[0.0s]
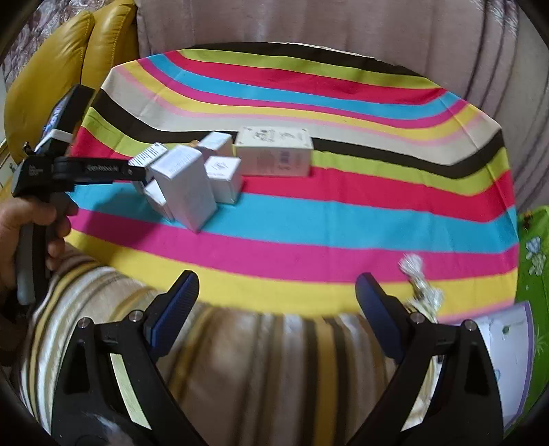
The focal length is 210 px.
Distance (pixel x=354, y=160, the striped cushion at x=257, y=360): 30.5 cm.
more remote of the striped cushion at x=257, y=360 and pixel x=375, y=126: Pixel x=375, y=126.
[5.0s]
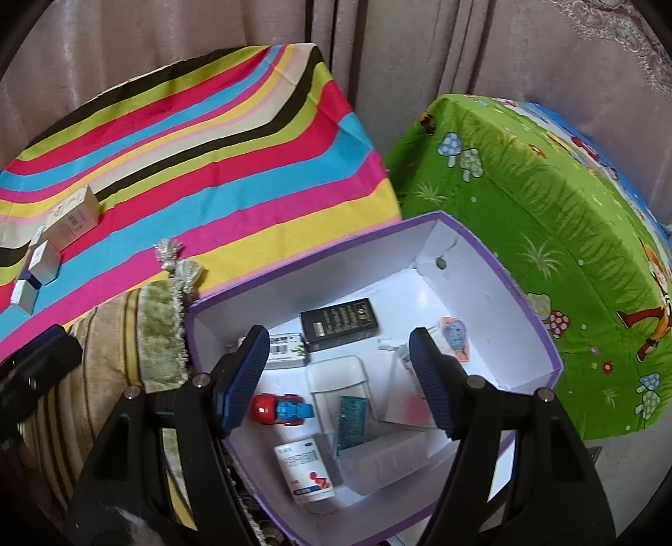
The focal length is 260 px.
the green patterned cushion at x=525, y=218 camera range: 33.4 cm.
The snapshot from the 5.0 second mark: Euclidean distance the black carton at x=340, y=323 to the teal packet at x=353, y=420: 10.5 cm.
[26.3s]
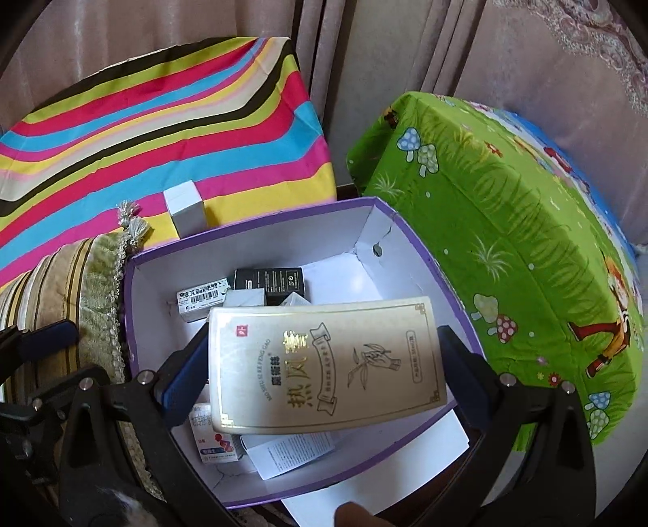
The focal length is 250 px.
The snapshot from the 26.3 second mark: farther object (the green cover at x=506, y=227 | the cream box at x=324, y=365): The green cover.
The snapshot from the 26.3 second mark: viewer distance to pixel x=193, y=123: 36.6 cm.
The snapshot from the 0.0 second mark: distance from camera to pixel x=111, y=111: 28.2 cm.
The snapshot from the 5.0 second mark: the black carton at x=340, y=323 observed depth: 27.4 cm.
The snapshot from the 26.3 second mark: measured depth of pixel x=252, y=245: 27.0 cm.
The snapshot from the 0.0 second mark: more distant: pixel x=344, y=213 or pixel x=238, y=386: Pixel x=344, y=213.
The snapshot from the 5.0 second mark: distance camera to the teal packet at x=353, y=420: 22.1 cm.
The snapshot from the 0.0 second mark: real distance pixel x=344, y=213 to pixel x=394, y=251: 7.5 cm.
